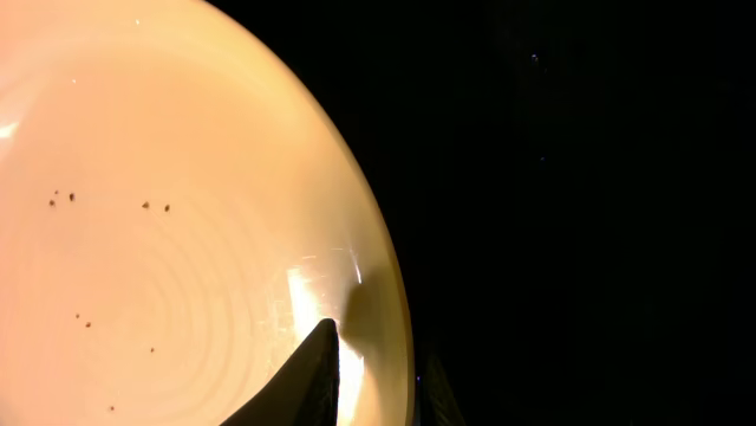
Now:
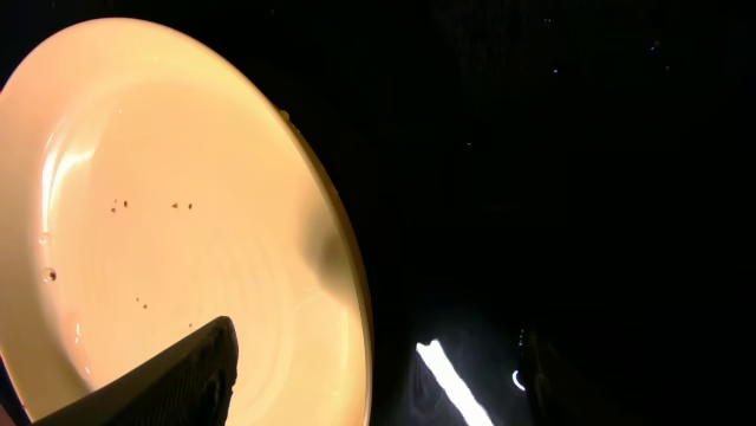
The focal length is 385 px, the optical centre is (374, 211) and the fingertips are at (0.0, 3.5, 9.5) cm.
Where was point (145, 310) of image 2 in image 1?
[89, 330]
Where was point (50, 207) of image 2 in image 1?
out of view
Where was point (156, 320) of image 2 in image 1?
[104, 342]
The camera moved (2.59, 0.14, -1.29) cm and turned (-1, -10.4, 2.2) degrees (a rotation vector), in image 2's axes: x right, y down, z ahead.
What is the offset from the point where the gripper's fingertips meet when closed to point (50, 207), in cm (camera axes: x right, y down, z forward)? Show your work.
Same point in image 1: out of view, so can't triangulate
Depth by eye ≈ 15.7 cm
Right of the camera ≈ -13.4 cm
Down from the camera ≈ -0.2 cm
From the fingertips = (right, down, depth) − fingertips = (-13.4, -0.2, 15.7) − (0.0, 3.5, 9.5) = (-13.4, -3.7, 6.2) cm
Between the fingers? no
